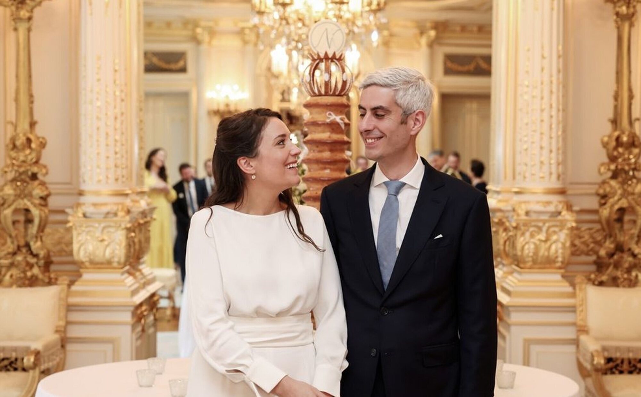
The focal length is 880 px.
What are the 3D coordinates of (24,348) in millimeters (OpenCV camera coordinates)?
(-1606, 813, 4777)

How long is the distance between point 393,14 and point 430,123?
1.62 metres

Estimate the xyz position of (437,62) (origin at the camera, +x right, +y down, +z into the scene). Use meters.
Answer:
(1.65, -1.92, 12.43)

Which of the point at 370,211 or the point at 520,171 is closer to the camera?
the point at 370,211

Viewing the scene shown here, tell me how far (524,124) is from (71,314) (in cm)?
310

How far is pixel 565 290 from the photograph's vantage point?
557 centimetres

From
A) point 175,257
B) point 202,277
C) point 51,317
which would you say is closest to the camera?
point 202,277

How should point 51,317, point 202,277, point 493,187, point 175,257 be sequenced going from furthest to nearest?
point 175,257 > point 493,187 > point 51,317 > point 202,277

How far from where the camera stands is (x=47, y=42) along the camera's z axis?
19.2 ft

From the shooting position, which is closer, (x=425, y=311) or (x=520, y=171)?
(x=425, y=311)

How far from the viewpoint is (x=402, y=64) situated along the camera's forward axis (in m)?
12.2

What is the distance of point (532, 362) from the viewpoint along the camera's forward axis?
5.55m

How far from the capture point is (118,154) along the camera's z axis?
220 inches

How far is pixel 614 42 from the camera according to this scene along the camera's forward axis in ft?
19.6

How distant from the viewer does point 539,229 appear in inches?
218

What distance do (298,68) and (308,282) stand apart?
596cm

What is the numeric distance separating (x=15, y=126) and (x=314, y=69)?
2.67 meters

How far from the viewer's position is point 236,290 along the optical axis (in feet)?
7.86

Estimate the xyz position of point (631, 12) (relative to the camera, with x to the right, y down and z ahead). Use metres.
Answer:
(1.99, -1.19, 5.63)

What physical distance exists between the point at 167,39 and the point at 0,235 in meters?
7.07

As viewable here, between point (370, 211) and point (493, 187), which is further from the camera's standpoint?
point (493, 187)

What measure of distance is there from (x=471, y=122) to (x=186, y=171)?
4877 millimetres

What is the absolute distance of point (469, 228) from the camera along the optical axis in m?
2.44
